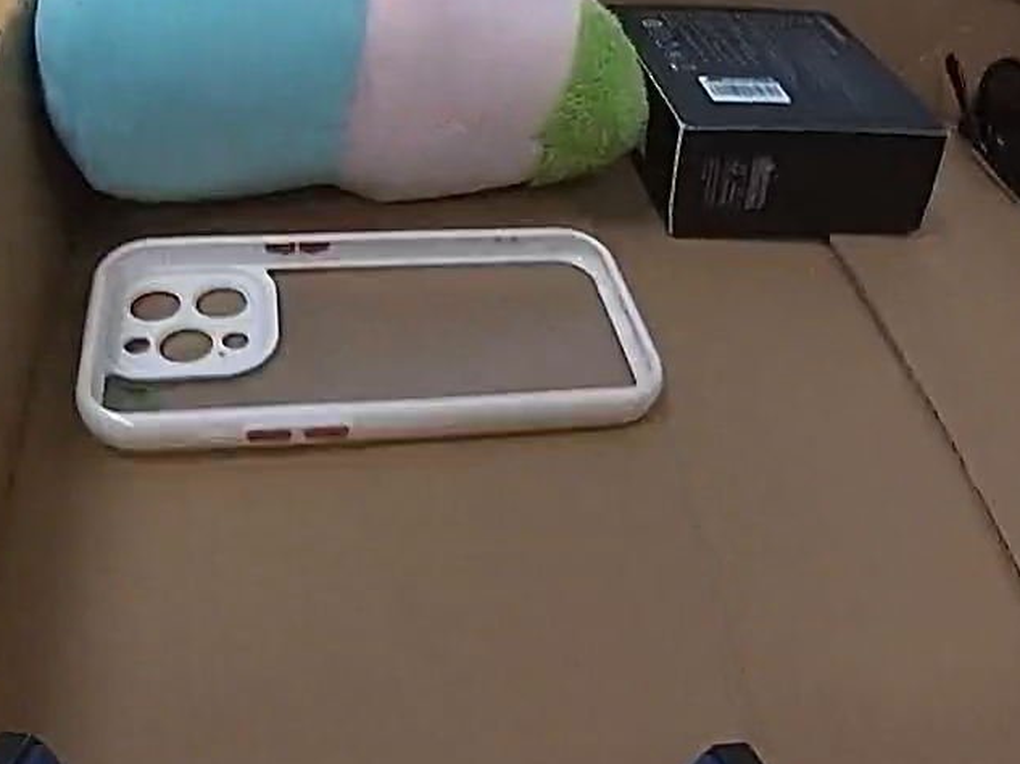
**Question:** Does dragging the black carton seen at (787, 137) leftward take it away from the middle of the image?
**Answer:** No.

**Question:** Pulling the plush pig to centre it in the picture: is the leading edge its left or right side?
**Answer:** Right.

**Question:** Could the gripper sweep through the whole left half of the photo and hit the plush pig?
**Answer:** Yes.

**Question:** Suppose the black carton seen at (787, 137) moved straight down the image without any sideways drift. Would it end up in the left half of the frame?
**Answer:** No.

